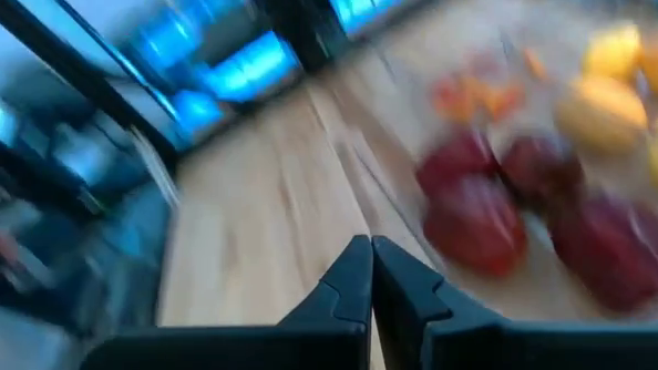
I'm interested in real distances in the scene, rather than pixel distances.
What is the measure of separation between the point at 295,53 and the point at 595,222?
609 mm

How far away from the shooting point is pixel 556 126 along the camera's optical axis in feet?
1.130

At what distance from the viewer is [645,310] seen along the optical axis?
0.214 metres

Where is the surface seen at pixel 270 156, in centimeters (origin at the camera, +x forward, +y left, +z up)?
(62.2, 9.9, 4.8)

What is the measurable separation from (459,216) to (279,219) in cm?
27.7

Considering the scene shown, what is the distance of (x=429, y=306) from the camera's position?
64 mm

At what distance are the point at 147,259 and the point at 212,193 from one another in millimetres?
150

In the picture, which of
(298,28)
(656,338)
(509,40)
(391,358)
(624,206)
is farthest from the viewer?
(298,28)

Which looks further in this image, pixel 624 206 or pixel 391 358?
pixel 624 206

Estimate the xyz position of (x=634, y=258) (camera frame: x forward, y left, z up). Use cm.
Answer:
(21.3, -18.8, -4.6)

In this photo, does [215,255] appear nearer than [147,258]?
Yes

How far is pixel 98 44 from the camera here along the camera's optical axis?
63.9 centimetres

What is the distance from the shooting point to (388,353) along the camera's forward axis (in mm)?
82

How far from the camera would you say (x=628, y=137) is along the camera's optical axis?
29.6 centimetres

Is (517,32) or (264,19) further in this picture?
(264,19)

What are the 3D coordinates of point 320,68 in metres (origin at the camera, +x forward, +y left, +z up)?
(0.722, 0.016, 0.233)

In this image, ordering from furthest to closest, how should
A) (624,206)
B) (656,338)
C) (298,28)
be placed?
(298,28) → (624,206) → (656,338)

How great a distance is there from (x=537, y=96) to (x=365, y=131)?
9.01 inches

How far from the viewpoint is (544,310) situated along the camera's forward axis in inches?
10.86

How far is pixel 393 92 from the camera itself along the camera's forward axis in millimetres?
563

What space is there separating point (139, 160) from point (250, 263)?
16.85 inches

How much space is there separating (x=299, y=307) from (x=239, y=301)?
40.9cm

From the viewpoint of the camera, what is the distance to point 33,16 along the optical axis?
0.590 meters
